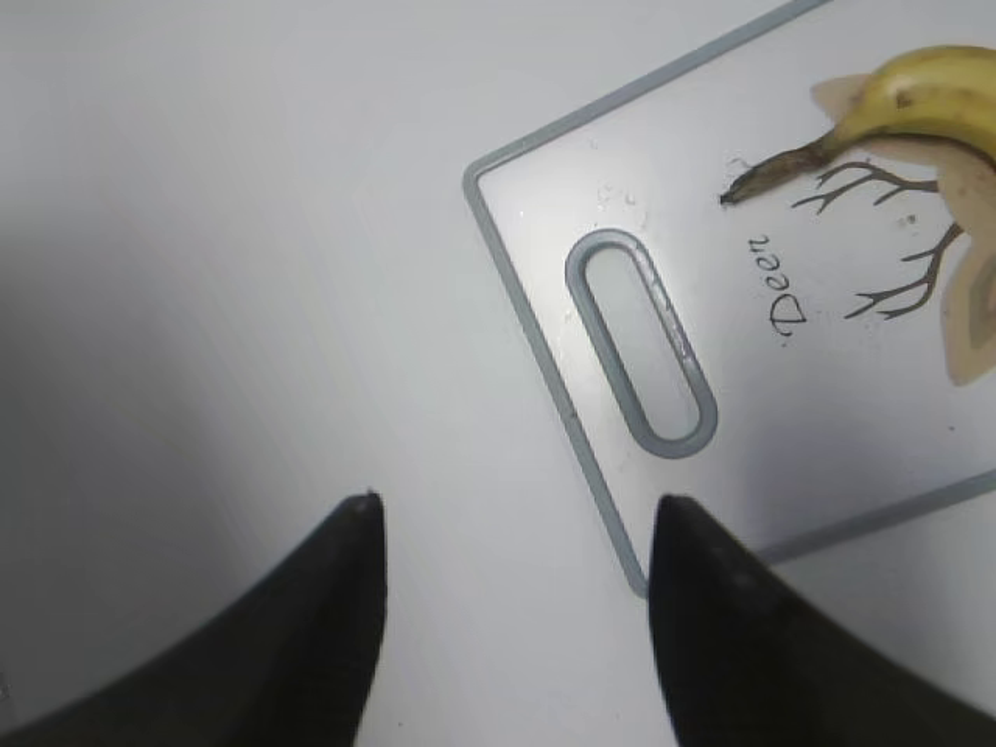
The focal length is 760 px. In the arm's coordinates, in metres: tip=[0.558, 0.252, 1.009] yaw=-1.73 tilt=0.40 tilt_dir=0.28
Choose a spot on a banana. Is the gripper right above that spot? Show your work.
Banana: at (936, 92)
Going straight down, the gripper lands at: (599, 420)
Offset right in the picture ~ 0.130 m
Offset up in the picture ~ 0.133 m
Picture right, in the arm's axes = (cos(yaw), sin(yaw)) = (cos(-1.73), sin(-1.73)) = (-0.159, -0.987)
Picture up, in the arm's axes = (-sin(yaw), cos(yaw)) = (0.987, -0.159)
Move = offset right * picture right + offset up * picture up = 0.130 * (-0.159, -0.987) + 0.133 * (0.987, -0.159) = (0.111, -0.149) m
New position = tip + move = (0.558, 0.252) + (0.111, -0.149) = (0.669, 0.103) m
Distance to move = sqrt(0.111**2 + (-0.149)**2) = 0.186 m
Lined up (within 0.02 m)? 0.186 >= 0.02, so no
